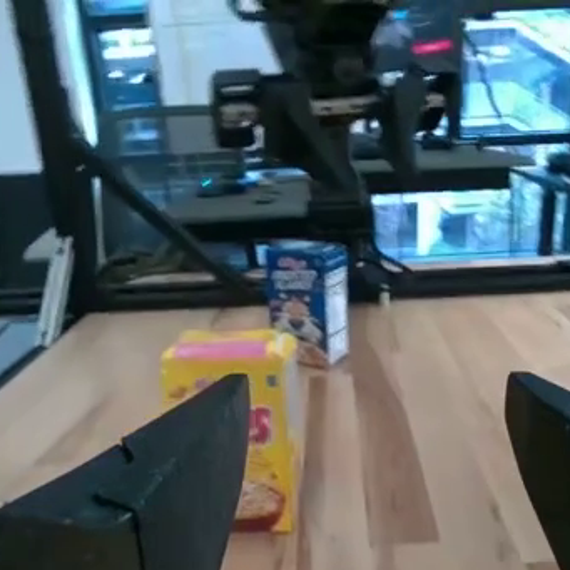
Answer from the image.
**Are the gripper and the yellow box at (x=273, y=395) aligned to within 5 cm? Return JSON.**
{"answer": false}

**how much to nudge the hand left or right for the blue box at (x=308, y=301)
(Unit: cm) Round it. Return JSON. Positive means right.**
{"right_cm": -4}

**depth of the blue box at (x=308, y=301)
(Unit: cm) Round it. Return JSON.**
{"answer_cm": 55}

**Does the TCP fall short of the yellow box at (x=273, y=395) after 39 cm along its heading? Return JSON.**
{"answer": false}

